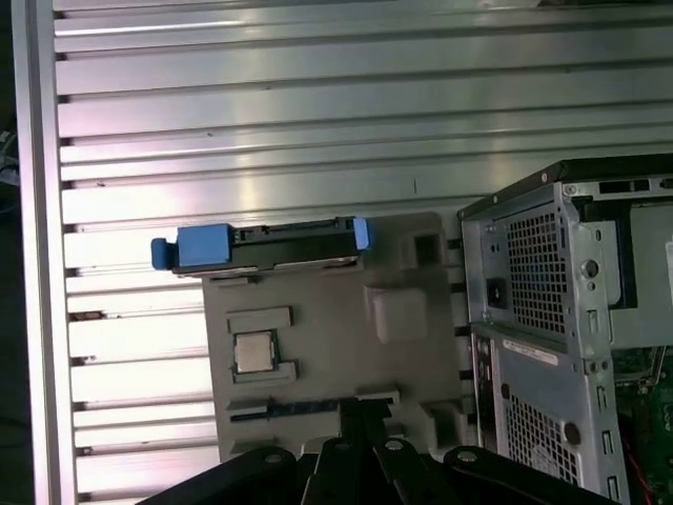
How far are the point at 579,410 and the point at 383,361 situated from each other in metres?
0.177

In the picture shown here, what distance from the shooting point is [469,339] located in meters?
0.377

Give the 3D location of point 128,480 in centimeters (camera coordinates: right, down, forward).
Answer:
(-18.4, 19.7, 36.7)

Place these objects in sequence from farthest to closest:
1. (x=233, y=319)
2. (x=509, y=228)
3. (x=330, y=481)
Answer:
(x=233, y=319) > (x=509, y=228) > (x=330, y=481)

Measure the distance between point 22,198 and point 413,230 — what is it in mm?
355

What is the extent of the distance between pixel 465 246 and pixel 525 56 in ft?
0.633

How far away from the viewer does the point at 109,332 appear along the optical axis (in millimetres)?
372

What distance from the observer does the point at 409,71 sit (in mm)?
388

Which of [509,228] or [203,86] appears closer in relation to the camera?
[509,228]

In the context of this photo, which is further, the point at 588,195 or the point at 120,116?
the point at 120,116

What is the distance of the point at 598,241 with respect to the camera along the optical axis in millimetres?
210

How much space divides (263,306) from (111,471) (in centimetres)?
20.1

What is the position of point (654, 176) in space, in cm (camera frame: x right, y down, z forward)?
(16.7, -4.3, 21.5)

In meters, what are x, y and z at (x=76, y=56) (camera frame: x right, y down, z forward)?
(-0.241, -0.189, 0.384)

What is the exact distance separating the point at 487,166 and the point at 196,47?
293mm

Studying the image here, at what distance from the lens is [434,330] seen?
371mm

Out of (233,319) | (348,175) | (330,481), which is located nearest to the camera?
(330,481)

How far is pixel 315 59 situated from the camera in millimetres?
386

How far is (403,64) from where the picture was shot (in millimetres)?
388

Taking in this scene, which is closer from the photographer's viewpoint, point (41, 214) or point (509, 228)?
point (509, 228)

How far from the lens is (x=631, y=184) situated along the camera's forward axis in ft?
0.709

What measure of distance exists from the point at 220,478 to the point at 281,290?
0.269 meters

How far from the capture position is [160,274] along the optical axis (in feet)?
1.230
